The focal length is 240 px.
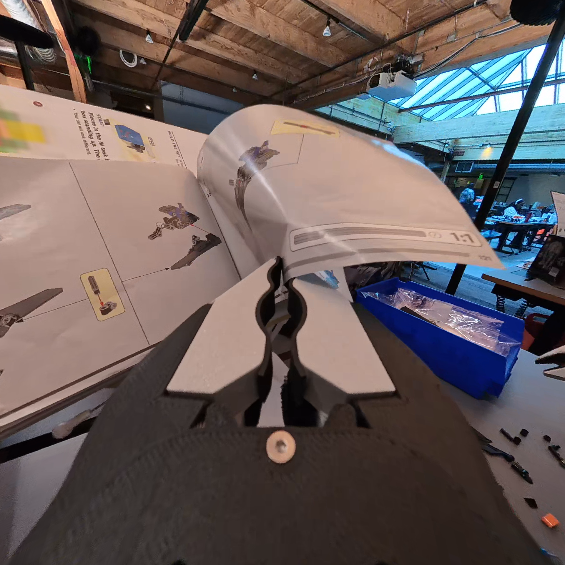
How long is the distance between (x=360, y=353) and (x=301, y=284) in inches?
1.63

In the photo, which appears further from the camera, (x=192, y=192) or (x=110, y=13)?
(x=110, y=13)

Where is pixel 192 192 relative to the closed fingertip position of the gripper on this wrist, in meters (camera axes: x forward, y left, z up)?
(0.115, 0.101, 0.086)

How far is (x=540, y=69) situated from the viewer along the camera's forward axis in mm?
1053

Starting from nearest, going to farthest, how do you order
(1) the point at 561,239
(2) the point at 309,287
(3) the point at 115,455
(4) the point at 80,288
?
(3) the point at 115,455
(2) the point at 309,287
(4) the point at 80,288
(1) the point at 561,239

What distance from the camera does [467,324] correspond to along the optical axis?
1.779 ft

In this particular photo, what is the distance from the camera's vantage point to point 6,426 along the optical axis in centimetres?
13.2

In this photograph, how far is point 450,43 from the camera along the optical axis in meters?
3.51

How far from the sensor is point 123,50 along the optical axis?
4.58m

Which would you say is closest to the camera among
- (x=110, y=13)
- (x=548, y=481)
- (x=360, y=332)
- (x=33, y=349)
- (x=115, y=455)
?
(x=115, y=455)

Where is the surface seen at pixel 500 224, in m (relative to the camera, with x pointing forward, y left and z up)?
(4.770, -4.397, 1.164)

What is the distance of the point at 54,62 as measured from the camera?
4.00m

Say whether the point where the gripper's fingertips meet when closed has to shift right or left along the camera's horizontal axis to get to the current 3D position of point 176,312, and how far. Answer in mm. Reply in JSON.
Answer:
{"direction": "left", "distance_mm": 85}

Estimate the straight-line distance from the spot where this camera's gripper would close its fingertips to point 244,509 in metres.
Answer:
0.12

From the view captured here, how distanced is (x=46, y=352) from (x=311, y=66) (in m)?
6.61

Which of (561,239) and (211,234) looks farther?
(561,239)

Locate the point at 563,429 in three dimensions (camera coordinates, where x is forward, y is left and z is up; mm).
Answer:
(379, -448, -235)

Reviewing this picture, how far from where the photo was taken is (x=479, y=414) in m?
0.39

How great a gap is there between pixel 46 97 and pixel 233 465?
37.8 cm

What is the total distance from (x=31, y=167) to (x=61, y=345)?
148mm

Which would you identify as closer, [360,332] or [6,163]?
[360,332]

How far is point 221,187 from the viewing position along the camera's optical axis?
18.8 centimetres

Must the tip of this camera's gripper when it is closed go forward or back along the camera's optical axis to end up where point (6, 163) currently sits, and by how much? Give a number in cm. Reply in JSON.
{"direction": "forward", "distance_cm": 2.9}

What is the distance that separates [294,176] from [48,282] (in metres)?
0.18

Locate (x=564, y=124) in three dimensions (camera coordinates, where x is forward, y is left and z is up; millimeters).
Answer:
(4953, -5893, 3292)

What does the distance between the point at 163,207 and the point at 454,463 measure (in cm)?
26.1

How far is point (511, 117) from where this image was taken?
4762 mm
